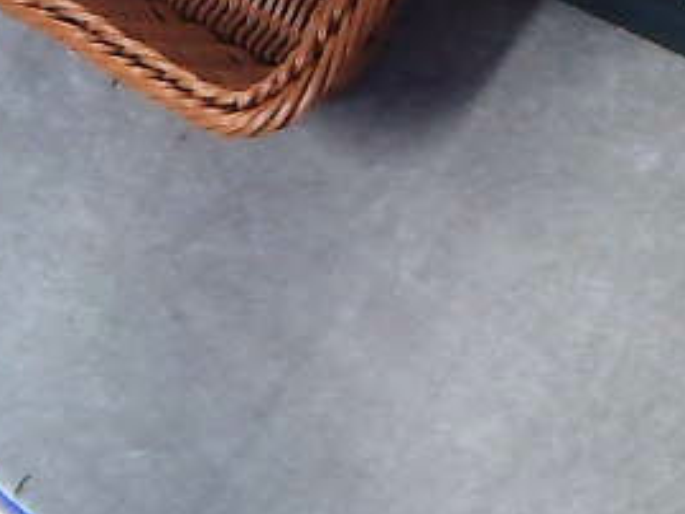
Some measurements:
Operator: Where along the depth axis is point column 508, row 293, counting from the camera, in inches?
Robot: 14.3 in
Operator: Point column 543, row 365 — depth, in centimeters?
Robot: 35.0 cm
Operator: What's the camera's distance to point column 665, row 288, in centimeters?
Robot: 34.0 cm
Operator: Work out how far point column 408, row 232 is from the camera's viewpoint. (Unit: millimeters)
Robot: 385 mm
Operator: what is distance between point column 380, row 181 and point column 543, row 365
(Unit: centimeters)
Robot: 8.9 cm
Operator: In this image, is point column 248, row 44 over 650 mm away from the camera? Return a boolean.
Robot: False
